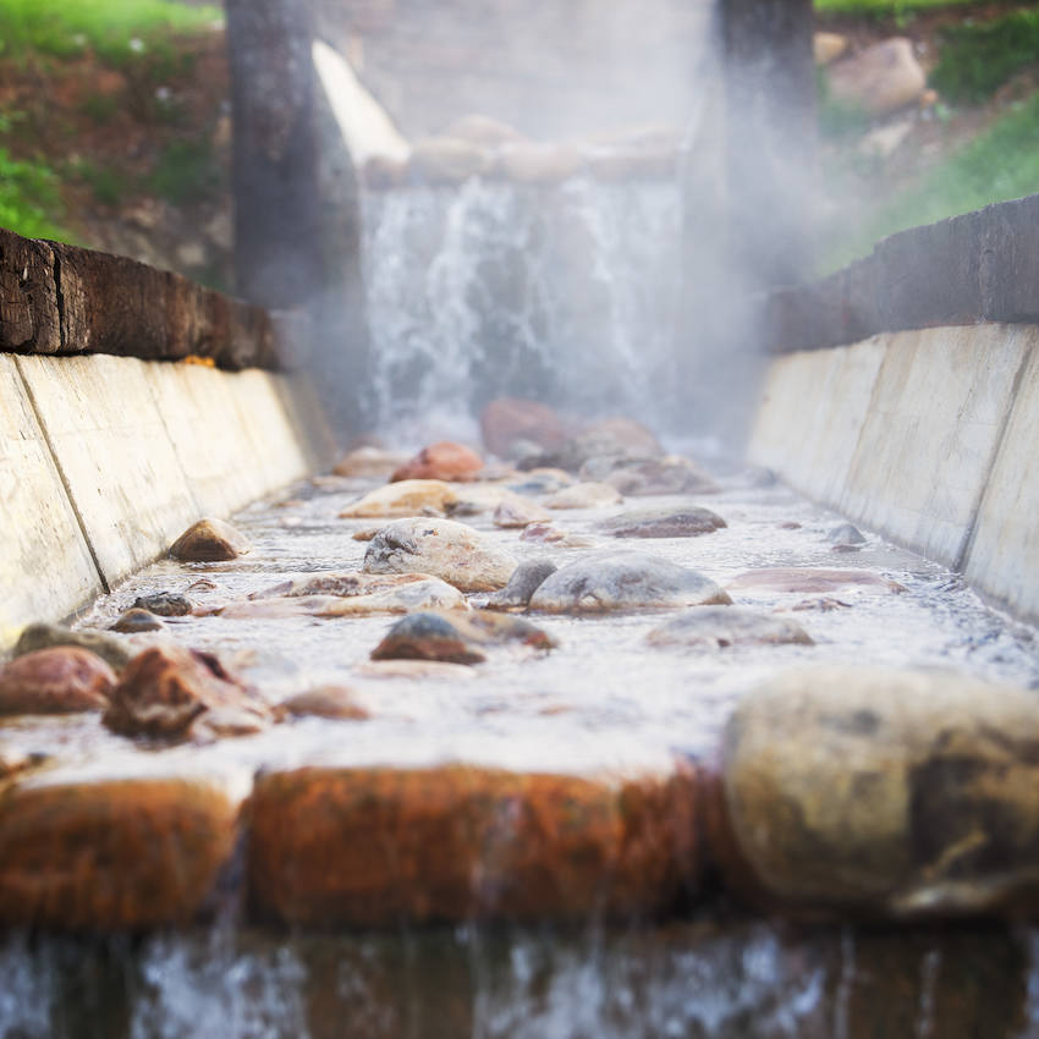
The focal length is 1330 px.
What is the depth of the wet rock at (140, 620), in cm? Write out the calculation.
Endpoints: (110, 627), (163, 623)
Physical size ≈ 11.3 cm
Size in pixels = √((163 − 110)² + (627 − 623)²) = 53 px
Distance from the camera = focal length × physical size / size in pixels = 1330 × 11.3 / 53 = 283.6 cm
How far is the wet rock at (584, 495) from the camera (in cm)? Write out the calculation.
Endpoints: (546, 499), (622, 497)
Physical size ≈ 30.8 cm
Size in pixels = √((622 − 546)² + (499 − 497)²) = 76 px
Distance from the camera = focal length × physical size / size in pixels = 1330 × 30.8 / 76 = 539.0 cm
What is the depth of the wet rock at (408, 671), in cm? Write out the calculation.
Endpoints: (356, 669), (476, 671)
Physical size ≈ 21.5 cm
Size in pixels = √((476 − 356)² + (671 − 669)²) = 120 px
Distance from the camera = focal length × physical size / size in pixels = 1330 × 21.5 / 120 = 238.3 cm
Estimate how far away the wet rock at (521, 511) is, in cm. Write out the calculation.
Endpoints: (492, 516), (551, 517)
Physical size ≈ 21.5 cm
Size in pixels = √((551 − 492)² + (517 − 516)²) = 59 px
Distance from the camera = focal length × physical size / size in pixels = 1330 × 21.5 / 59 = 484.7 cm
